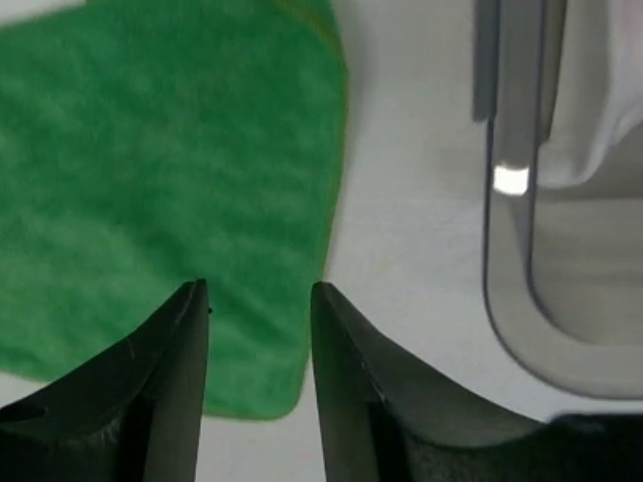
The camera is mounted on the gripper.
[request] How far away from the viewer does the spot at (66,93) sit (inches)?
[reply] About 9.7in.
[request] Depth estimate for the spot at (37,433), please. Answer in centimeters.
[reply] 3.9cm or so.
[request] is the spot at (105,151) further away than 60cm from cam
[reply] No.
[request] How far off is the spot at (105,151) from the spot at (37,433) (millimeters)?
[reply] About 234mm, straight-line.
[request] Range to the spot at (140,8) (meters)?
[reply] It's 0.231m away.
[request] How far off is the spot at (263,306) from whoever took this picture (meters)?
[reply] Roughly 0.287m from the viewpoint.
